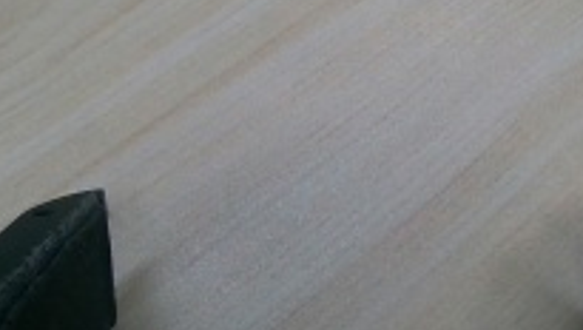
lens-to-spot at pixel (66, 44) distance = 5.3 inches
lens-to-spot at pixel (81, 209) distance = 3.3 inches
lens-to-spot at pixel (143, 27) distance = 5.4 inches
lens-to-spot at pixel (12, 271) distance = 2.7 inches
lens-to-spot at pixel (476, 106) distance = 4.9 inches
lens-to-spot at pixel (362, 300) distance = 4.2 inches
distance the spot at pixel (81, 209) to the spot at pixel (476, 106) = 3.1 inches
